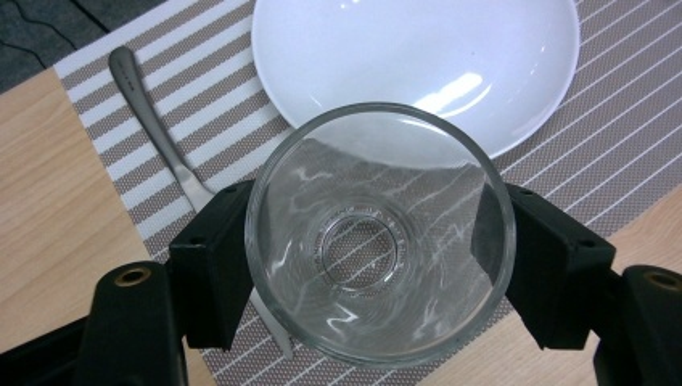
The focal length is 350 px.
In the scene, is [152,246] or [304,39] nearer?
[152,246]

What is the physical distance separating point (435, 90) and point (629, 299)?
0.18 meters

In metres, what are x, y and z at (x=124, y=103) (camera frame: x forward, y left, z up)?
(0.235, 0.147, 0.061)

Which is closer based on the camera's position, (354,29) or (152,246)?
(152,246)

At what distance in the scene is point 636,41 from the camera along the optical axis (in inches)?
8.84

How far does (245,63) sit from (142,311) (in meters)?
0.21

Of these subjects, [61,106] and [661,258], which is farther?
[61,106]

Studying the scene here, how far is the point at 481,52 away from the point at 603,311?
197 mm

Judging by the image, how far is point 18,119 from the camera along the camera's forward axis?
23.8cm

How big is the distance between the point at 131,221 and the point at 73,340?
17.1 centimetres

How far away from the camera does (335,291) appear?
184 mm

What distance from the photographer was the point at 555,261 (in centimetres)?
7.5

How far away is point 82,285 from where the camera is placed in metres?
0.21

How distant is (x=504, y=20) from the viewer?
9.05 inches

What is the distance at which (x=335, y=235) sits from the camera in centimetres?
19.2

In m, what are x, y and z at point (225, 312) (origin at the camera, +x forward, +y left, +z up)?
(0.078, 0.026, -0.027)

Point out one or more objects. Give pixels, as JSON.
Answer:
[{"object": "glass", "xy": [378, 237]}]

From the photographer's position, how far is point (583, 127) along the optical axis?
0.695 feet
